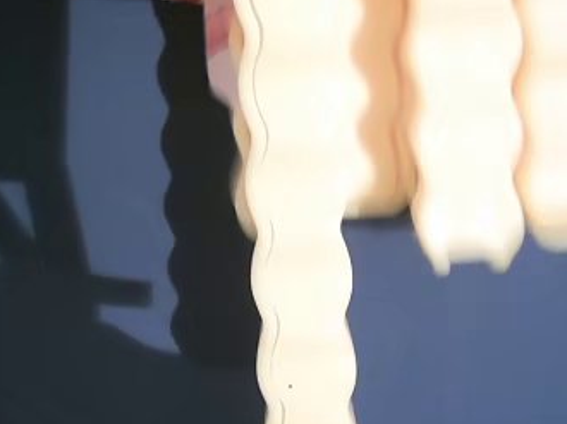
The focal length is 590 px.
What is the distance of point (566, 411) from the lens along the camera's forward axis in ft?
0.416

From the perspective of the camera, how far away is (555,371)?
4.94 inches

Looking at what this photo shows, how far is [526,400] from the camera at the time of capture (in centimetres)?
12.6

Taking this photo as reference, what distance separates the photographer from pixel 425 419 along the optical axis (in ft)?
0.411

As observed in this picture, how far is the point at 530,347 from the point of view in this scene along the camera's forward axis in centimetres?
12.5
